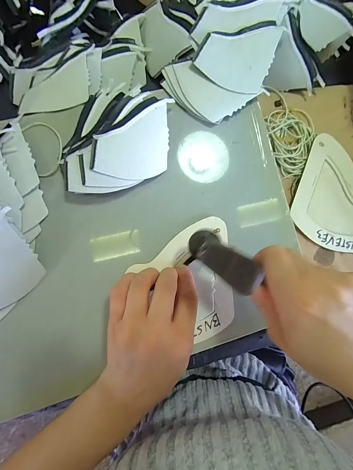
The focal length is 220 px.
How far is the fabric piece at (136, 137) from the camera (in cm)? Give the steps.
Opposite edges: (149, 105), (149, 179)
Actual span ≈ 7.5 cm
Apparent span = 179 - 105 = 74 px
Distance = focal length · actual span / apparent span = 220 · 7.5 / 74 = 22.3 cm
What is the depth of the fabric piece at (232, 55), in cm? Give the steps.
Opposite edges: (193, 60), (273, 60)
Actual span ≈ 8.7 cm
Apparent span = 273 - 193 = 80 px
Distance = focal length · actual span / apparent span = 220 · 8.7 / 80 = 23.9 cm
